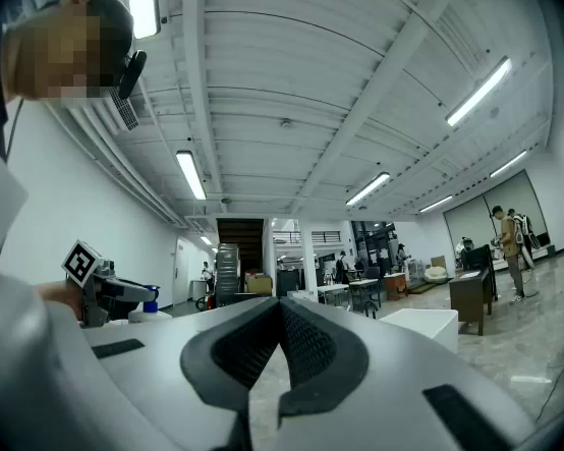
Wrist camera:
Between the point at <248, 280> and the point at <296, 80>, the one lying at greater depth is the point at <248, 280>.
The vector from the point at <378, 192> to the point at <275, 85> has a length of 3.39 m.
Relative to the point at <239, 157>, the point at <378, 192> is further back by 1.21 m.
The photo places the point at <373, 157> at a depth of 2.28 m.
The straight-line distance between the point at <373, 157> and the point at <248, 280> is 3.50 m.
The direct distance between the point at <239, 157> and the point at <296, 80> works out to 1.38 m.
